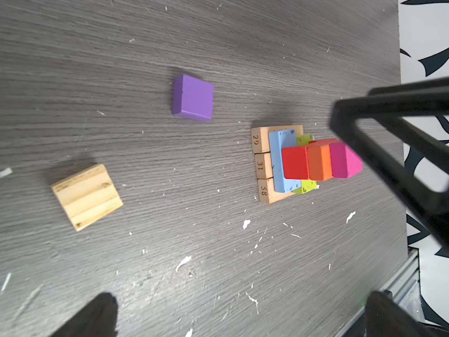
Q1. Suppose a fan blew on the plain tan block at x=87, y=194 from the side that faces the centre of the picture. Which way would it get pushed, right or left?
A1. left

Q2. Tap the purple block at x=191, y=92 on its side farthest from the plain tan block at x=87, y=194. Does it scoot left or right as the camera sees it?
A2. left

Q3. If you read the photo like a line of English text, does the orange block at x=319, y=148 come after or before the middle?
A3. after

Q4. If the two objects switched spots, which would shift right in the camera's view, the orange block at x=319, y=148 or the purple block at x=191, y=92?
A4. the purple block

